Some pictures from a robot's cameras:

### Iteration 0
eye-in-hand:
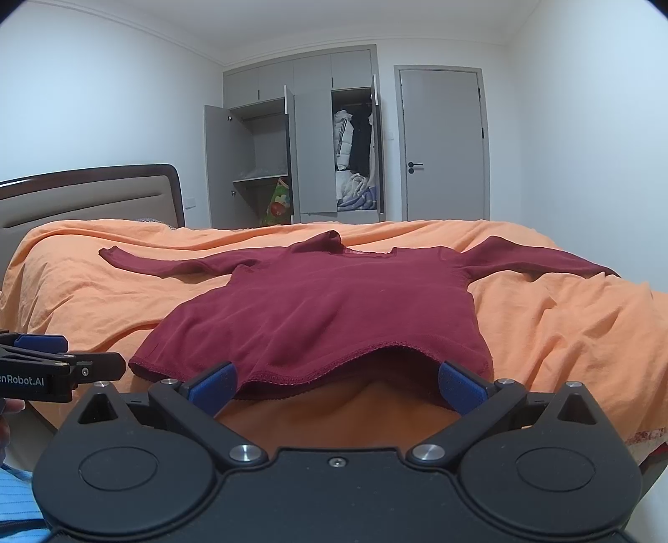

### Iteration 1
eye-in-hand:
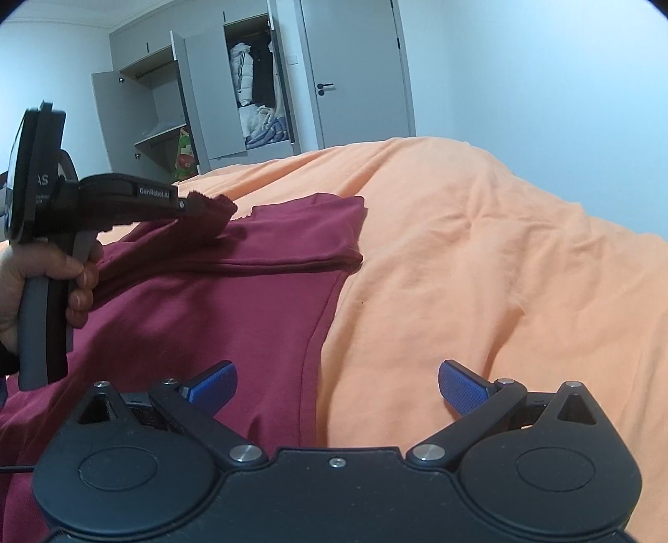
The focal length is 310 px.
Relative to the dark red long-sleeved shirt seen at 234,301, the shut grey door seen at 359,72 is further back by 2.1 m.
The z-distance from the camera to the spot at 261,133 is 2.6 m.
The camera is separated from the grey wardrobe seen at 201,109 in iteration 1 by 2.4 m.
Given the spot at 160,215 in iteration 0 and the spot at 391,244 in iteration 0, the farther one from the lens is the spot at 160,215 in iteration 0.
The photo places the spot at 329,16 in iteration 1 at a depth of 2.1 m.
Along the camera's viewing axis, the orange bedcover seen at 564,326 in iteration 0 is 0.3 m out.
